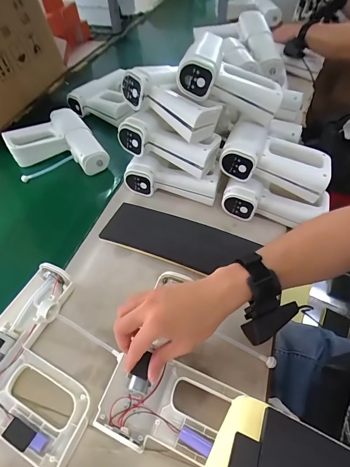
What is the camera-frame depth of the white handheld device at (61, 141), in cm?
68.1
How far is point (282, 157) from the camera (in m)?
0.500
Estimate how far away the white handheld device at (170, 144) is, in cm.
55.5
